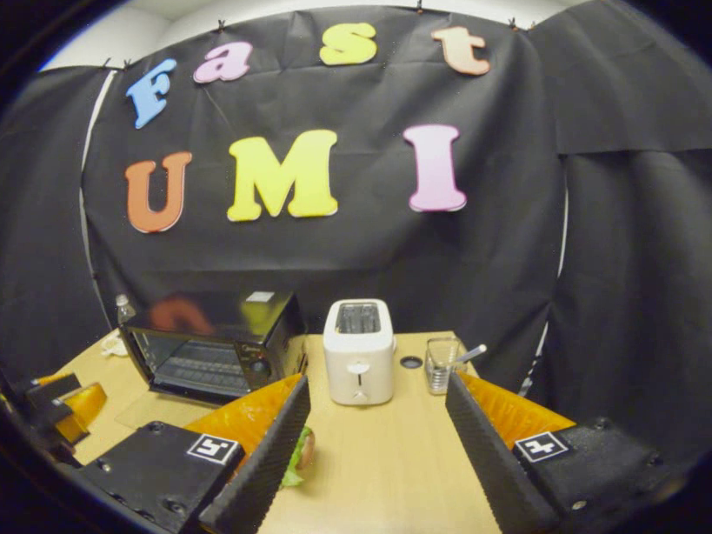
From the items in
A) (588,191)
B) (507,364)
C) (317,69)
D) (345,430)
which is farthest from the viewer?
(507,364)

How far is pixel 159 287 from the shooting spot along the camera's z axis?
0.808 metres

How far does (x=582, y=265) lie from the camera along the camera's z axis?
657 mm

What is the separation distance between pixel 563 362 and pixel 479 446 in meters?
0.966

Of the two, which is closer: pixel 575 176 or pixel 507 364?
pixel 575 176

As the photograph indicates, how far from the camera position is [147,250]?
0.776m

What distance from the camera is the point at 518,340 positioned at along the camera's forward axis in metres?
0.872

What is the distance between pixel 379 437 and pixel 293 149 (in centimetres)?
86.7

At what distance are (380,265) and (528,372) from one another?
79.6cm

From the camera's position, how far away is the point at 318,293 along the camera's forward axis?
2.836ft

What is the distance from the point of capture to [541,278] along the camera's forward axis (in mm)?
809

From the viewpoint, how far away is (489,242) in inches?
31.74

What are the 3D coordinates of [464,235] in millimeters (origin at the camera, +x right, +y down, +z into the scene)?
(333, -111, 806)

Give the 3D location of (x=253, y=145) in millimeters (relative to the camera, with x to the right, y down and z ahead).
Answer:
(-329, -437, 769)

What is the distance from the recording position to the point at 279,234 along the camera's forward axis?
82.9 centimetres

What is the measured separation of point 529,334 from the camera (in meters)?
0.863

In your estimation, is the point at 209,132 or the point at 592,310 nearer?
the point at 592,310

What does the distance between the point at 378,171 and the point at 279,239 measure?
0.378 meters

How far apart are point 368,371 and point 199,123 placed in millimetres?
984

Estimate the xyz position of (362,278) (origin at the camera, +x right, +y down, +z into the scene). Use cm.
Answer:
(2.1, 4.1, 85.3)

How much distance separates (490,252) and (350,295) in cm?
47.2

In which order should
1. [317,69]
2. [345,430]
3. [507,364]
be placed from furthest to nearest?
[507,364]
[317,69]
[345,430]
